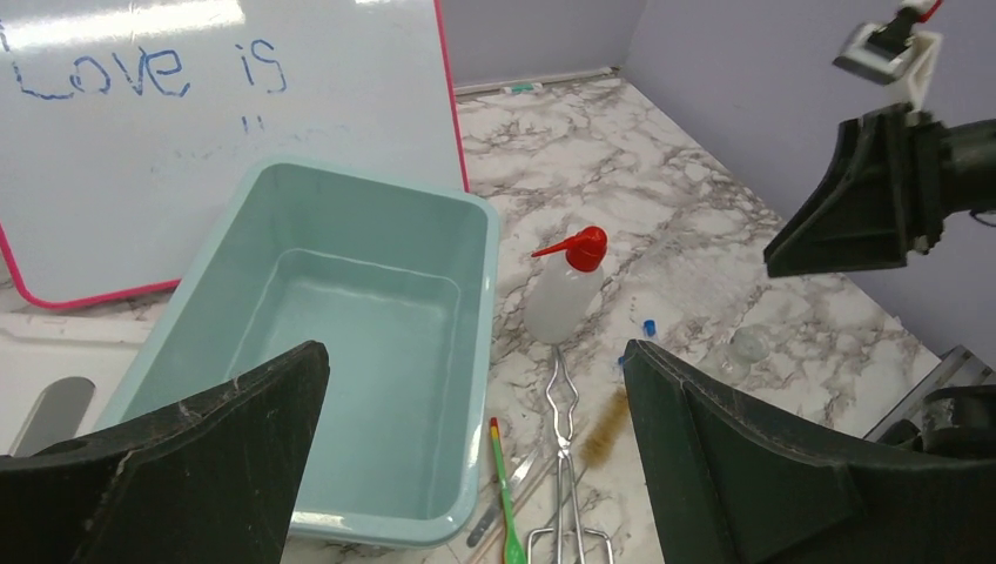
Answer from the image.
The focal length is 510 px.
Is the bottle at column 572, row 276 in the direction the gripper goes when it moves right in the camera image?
yes
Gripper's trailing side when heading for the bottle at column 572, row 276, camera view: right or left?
left
